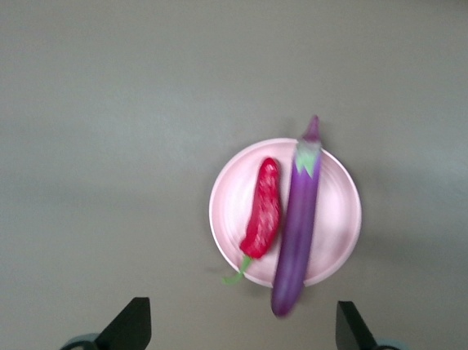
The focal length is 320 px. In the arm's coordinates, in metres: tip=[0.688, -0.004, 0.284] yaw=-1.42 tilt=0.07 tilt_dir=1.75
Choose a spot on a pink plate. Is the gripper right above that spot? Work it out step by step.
Pink plate: at (339, 205)
Where the gripper would land: (270, 230)
Offset right in the image: about 0.091 m
Offset up in the image: about 0.030 m
Image right, in the arm's axes = (cos(yaw), sin(yaw)) = (cos(-1.42), sin(-1.42)) = (0.150, -0.989)
Image up, in the arm's axes = (-sin(yaw), cos(yaw)) = (0.989, 0.150)
Move = offset right * image right + offset up * image up = 0.091 * (0.150, -0.989) + 0.030 * (0.989, 0.150) = (0.043, -0.085) m
Goal = tip + move = (0.688, -0.004) + (0.043, -0.085) = (0.731, -0.089) m
Length of the move = sqrt(0.043^2 + (-0.085)^2) = 0.095 m
Lined up (within 0.02 m)? 0.095 >= 0.02, so no
